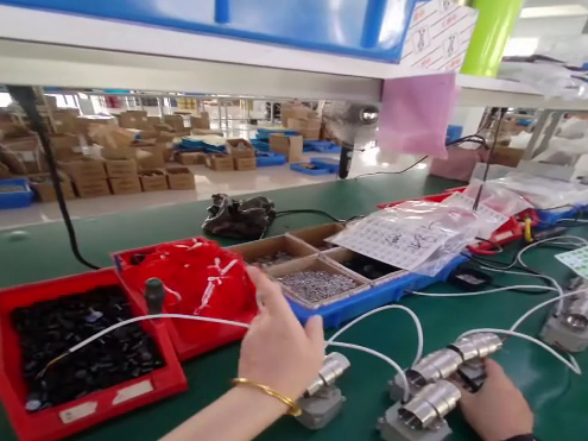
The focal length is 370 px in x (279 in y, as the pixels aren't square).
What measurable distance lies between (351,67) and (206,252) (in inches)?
15.33

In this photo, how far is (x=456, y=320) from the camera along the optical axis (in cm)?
74.8

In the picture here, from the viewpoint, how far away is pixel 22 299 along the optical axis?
0.52 metres

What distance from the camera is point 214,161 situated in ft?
16.54

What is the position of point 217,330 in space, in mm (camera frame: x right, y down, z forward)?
(-106, 205, 502)

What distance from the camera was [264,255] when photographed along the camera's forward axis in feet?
2.50

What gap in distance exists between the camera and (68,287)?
1.786 ft

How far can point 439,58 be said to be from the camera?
473 mm

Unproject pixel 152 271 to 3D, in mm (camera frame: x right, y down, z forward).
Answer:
(-203, 100, 541)

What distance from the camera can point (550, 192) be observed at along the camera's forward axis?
3.817 feet

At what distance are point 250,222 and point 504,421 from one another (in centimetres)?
74.6

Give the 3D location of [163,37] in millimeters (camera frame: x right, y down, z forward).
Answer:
(-85, -160, 279)

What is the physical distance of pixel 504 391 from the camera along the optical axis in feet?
1.24

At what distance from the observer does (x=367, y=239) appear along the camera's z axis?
0.74 meters

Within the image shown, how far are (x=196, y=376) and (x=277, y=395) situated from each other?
0.868 feet
